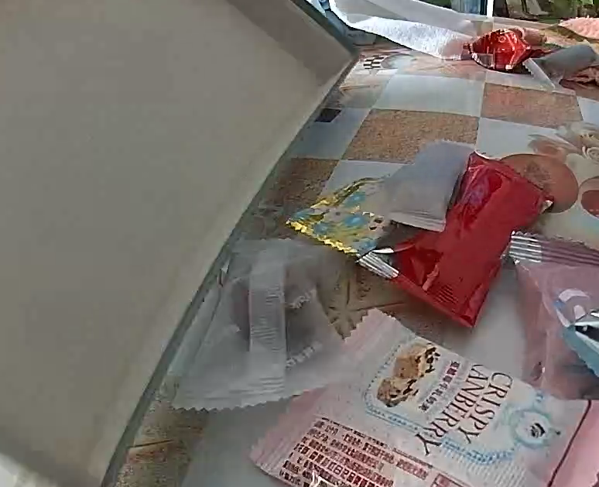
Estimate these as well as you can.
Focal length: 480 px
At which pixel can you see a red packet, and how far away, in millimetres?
462,247, 150 mm
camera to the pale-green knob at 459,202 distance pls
The camera can't see the pale-green knob from here.
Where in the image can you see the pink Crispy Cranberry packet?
439,456
